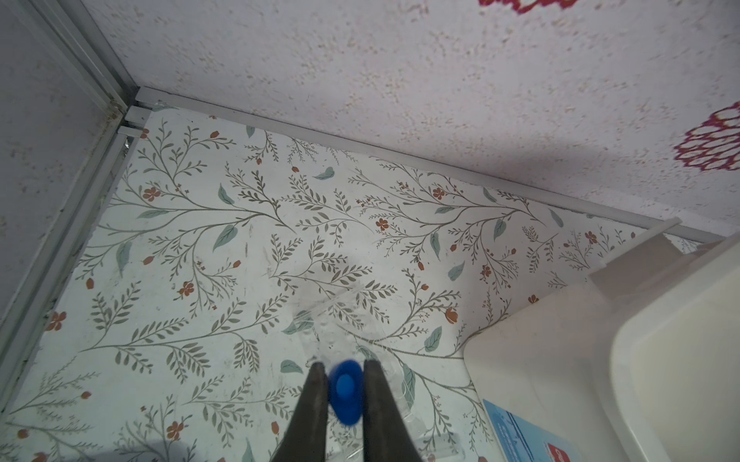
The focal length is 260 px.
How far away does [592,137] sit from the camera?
0.318 metres

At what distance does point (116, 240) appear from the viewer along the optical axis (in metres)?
0.262

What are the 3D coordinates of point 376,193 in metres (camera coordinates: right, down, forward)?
(0.035, -0.043, 0.331)

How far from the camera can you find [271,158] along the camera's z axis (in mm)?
319

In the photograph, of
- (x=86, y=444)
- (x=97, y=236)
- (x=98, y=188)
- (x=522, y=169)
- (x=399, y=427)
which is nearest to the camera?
(x=399, y=427)

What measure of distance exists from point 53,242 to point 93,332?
0.125 metres

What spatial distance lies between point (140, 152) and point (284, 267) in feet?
0.668

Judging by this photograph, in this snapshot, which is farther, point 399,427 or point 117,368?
point 117,368

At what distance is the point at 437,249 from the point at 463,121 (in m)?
0.152

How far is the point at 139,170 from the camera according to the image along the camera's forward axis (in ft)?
0.939

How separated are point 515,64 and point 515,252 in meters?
0.210

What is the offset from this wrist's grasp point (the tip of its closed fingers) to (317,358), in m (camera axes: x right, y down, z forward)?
(-0.031, 0.072, 0.169)

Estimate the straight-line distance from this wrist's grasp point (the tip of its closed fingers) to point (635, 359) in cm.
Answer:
15.2

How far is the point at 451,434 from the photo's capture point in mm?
265

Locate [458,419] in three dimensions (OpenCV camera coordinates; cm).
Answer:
(11.5, 18.7, 27.1)

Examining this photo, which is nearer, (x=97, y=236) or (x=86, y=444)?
(x=86, y=444)

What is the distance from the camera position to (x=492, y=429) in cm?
26.5

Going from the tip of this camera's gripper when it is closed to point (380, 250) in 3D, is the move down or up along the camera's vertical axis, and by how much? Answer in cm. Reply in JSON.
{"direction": "up", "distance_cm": 2.6}

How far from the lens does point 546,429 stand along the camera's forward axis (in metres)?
0.188

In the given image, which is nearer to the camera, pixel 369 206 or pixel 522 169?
pixel 369 206

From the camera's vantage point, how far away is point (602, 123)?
29.8 centimetres

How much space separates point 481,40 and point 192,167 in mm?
321

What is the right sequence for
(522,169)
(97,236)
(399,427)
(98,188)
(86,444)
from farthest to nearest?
(522,169) → (98,188) → (97,236) → (86,444) → (399,427)

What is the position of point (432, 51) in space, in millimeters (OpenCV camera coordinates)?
(81, -160, 250)

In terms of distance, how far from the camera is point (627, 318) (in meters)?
0.138

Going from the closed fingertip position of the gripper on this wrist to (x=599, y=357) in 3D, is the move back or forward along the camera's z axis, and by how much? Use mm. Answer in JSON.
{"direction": "forward", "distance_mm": 38}

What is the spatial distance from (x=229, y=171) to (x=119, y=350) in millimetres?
194
